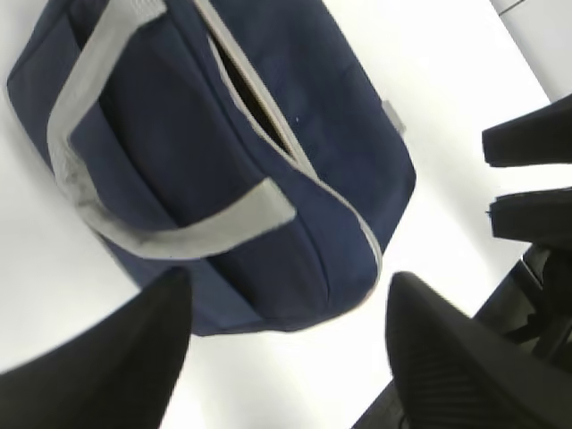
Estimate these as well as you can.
How far should the hand move laterally to line up with the grey webbing handle (inches)? Left by 3.4 inches.
What's the image-vertical offset of the grey webbing handle from the gripper's line in the wrist camera (inches)? Up by 2.2 inches.
What's the z-distance of the grey webbing handle from the camera (inches)? 7.7 inches.
does the tool need to go right to center on the navy fabric @ (164,82)
Return a boolean. False
My hand camera: how far up or down to the navy fabric @ (164,82) from my aim (inches)? Up by 2.1 inches.
